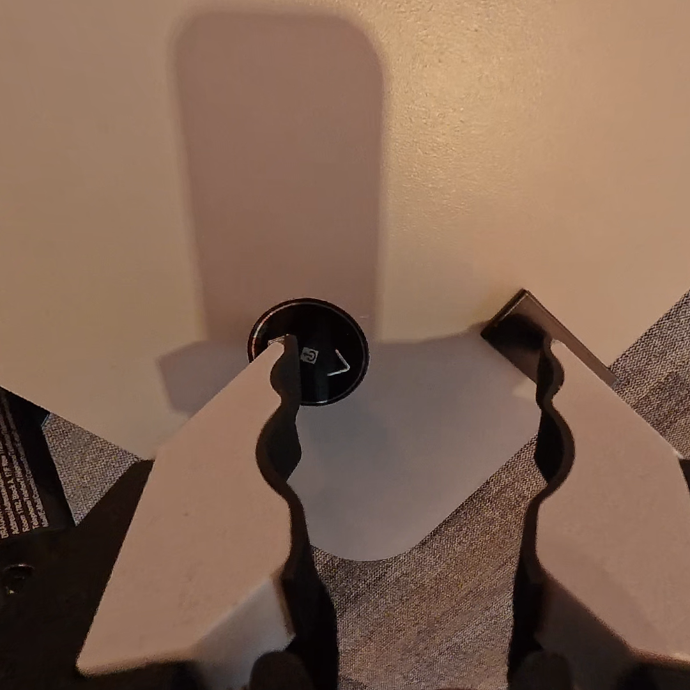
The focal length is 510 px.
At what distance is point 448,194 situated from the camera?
0.125 m

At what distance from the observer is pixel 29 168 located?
0.423ft

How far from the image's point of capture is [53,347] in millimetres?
147

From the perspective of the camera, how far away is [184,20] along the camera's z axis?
0.114m

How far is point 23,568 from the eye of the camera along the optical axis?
0.216 metres

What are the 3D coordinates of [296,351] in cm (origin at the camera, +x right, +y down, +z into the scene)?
(-1.0, 0.3, 13.2)

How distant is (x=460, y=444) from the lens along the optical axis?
15.4cm

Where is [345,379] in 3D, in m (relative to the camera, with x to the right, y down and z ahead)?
(0.002, 0.011, 0.148)

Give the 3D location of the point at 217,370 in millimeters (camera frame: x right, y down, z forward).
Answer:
(-33, 8, 148)

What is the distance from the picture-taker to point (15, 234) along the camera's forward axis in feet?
0.444

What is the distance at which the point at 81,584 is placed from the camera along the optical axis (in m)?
0.071

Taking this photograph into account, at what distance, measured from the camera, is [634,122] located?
11.5 cm
